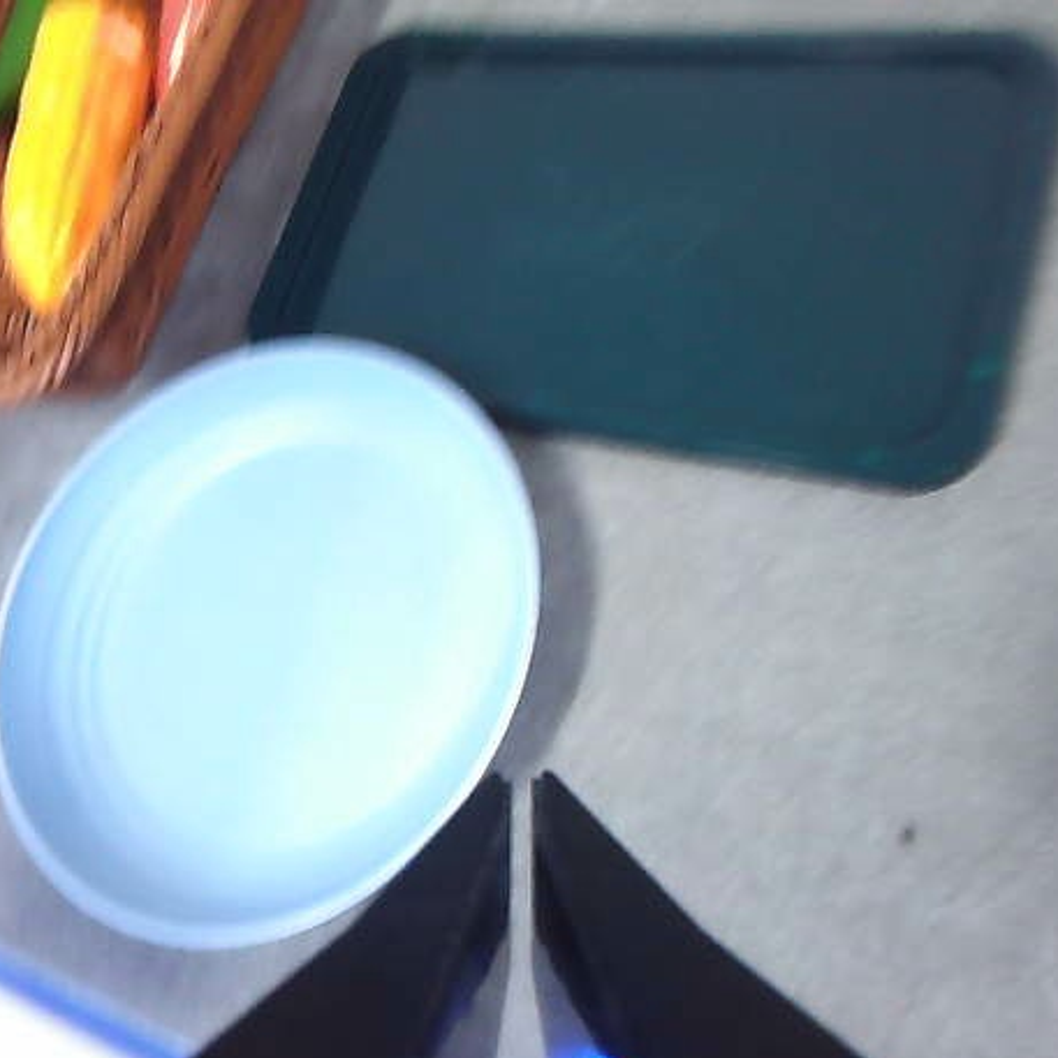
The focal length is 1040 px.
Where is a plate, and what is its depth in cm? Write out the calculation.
Location: (262, 635)
Edges: (53, 881), (470, 403)
Span in pixels = sqrt((470 - 53)^2 + (881 - 403)^2) = 634 px
Actual span ≈ 19.7 cm
Distance = focal length * actual span / span in pixels = 1040 * 19.7 / 634 = 32.3 cm
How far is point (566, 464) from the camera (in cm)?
34.2
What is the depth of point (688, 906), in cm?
28.6
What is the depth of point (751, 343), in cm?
33.0
